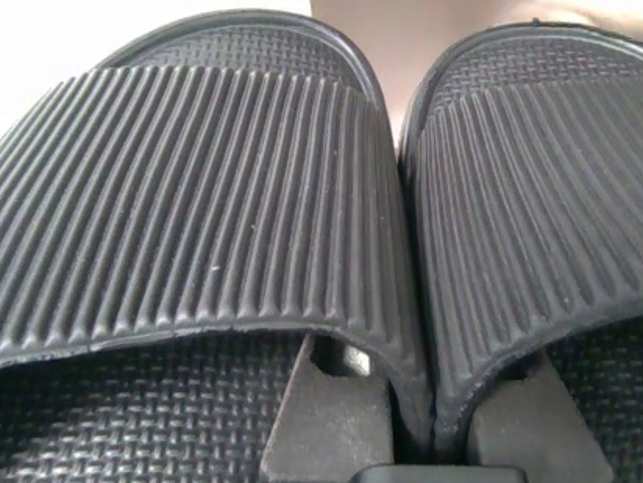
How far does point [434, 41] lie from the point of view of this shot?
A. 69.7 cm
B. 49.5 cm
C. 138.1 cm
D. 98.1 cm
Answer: B.
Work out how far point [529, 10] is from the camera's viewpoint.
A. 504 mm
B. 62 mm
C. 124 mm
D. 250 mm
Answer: A.
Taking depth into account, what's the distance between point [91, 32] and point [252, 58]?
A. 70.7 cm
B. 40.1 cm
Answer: B.
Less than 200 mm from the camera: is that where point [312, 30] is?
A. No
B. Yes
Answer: B.
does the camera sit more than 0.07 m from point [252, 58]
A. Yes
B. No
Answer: A.
